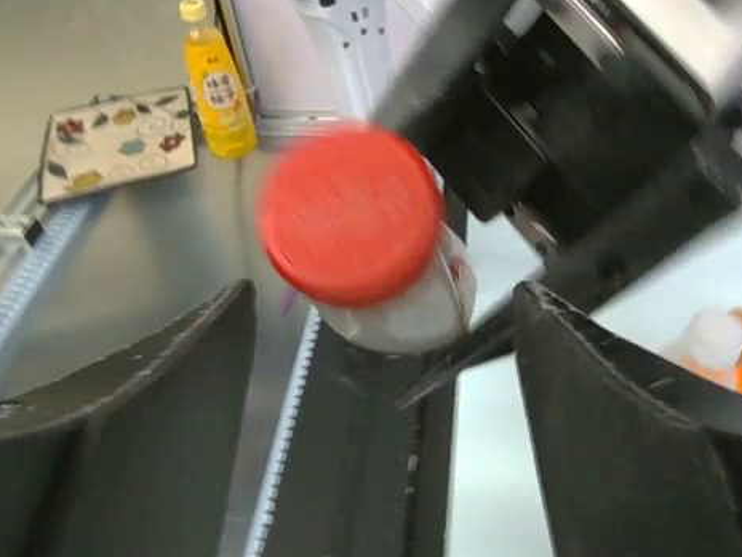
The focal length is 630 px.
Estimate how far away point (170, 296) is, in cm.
71.3
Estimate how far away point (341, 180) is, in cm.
13.5
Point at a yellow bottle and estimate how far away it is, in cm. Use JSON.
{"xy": [218, 79], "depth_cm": 79.0}
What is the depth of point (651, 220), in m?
0.18
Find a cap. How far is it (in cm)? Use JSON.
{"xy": [351, 215], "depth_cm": 13.1}
